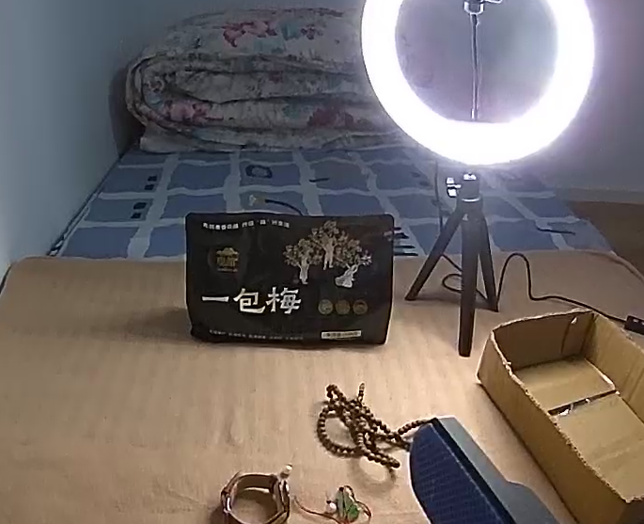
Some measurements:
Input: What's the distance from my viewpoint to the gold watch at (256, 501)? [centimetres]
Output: 46.5 cm
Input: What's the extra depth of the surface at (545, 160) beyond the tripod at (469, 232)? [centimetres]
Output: 139.9 cm
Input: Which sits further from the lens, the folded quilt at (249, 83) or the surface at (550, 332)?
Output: the folded quilt at (249, 83)
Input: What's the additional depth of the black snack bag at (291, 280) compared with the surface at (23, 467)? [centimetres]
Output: 20.3 cm
